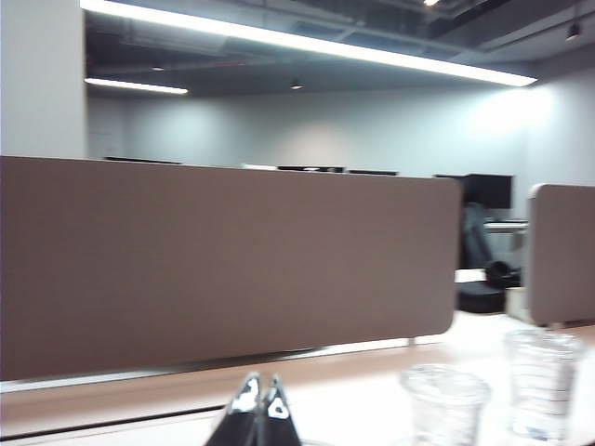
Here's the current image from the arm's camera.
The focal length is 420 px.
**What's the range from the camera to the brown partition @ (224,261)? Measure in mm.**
709 mm

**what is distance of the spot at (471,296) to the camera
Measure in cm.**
116 cm

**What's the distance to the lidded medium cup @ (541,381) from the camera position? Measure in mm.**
528 mm

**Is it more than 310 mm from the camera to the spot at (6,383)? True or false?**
True

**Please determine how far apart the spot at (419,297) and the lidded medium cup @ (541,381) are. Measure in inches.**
14 in

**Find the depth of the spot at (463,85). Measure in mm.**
5129 mm

